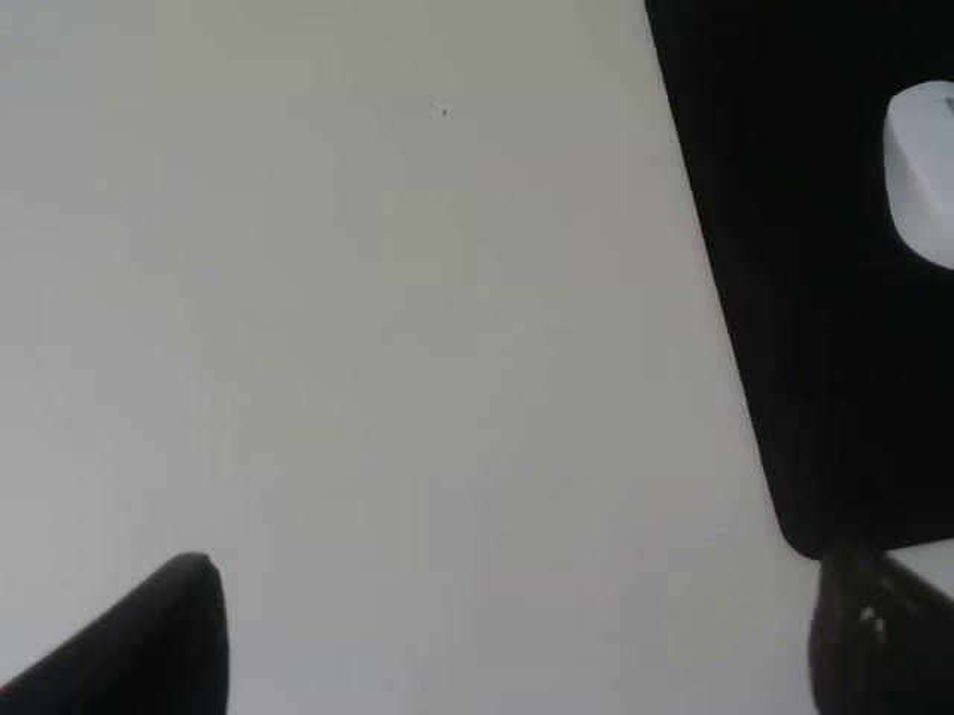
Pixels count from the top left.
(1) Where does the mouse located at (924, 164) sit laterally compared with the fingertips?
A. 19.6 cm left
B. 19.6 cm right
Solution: B
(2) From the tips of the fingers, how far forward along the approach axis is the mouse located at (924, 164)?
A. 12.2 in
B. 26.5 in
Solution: A
